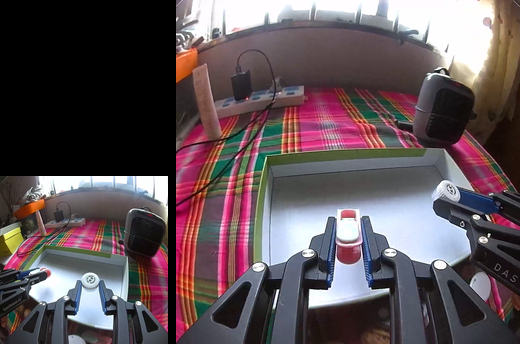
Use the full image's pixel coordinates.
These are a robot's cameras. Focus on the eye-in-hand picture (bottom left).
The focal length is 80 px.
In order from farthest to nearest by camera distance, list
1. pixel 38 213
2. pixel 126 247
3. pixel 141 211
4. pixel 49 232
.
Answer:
pixel 49 232
pixel 38 213
pixel 126 247
pixel 141 211

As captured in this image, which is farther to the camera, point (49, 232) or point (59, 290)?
point (49, 232)

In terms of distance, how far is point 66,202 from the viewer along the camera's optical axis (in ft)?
1.448

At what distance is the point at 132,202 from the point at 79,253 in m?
0.467

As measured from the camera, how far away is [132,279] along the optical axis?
0.508 feet

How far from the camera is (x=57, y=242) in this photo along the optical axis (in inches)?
11.49

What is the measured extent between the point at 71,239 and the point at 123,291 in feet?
0.816

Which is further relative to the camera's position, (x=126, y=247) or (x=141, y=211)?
(x=126, y=247)

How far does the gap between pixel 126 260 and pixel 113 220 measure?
0.385 meters

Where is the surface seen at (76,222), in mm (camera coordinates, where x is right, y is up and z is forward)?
(-39, 186, 368)

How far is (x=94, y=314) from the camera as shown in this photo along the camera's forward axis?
117 millimetres

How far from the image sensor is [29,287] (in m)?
0.093

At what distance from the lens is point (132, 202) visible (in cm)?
32.1

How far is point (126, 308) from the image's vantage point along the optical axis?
5.8 centimetres

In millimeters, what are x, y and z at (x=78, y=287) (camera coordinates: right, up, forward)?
(-8, -36, 101)

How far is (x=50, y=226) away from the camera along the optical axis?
16.92 inches

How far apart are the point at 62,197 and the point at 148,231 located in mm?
561

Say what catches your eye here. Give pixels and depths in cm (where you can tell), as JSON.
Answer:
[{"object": "small white-capped jar", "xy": [90, 280], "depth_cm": 11.4}, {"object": "pale tube", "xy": [41, 223], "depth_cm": 32.2}, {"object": "grey fan heater", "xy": [144, 232], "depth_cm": 14.8}, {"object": "yellow box", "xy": [8, 242]}, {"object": "white power strip", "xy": [65, 223], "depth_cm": 38.8}]
